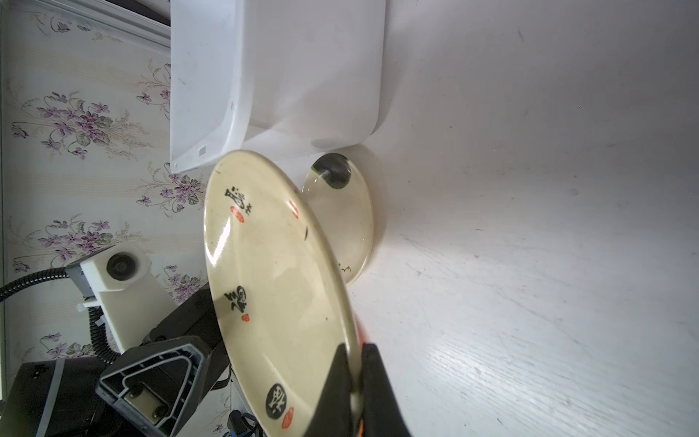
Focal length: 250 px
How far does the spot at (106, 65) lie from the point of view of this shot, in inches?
Close to 20.3 inches.
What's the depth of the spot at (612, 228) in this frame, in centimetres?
I'd estimate 13.0 centimetres.
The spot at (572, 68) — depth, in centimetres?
Around 14.2 centimetres.
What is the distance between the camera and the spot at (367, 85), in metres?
About 0.227 metres from the camera.
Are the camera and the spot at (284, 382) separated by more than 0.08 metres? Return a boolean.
true
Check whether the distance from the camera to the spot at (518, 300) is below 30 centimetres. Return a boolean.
true
